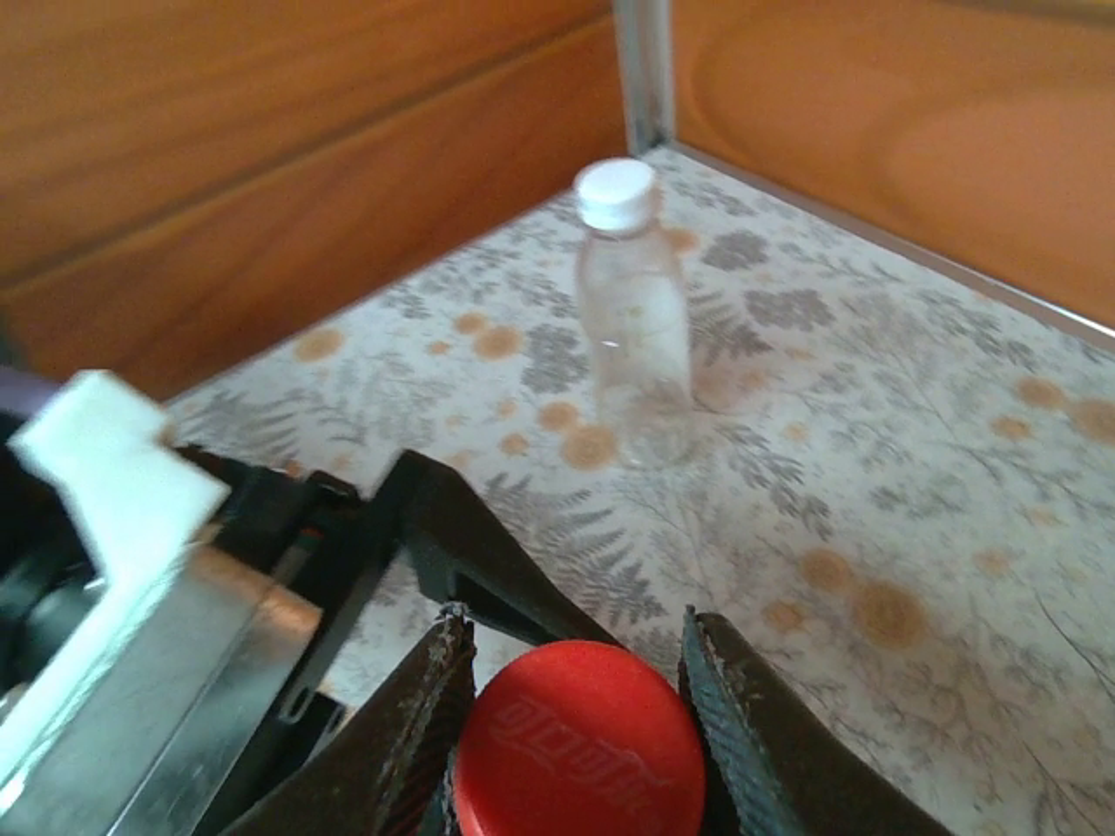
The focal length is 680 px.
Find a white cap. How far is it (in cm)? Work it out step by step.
Location: (617, 190)
Edges: (577, 195), (657, 195)
Size in pixels = 657 - 577 = 80 px
Real size ≈ 3.9 cm
Depth = focal length × real size / size in pixels = 680 × 3.9 / 80 = 33.1 cm
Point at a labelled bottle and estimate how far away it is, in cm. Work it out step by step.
Location: (629, 269)
Edges: (580, 319), (685, 306)
Size in pixels = √((685 - 580)² + (319 - 306)²) = 106 px
Real size ≈ 5.9 cm
Depth = focal length × real size / size in pixels = 680 × 5.9 / 106 = 37.8 cm
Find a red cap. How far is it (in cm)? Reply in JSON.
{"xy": [579, 741], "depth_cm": 6.4}
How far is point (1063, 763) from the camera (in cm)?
30.9
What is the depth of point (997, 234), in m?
0.535
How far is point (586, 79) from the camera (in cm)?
73.9
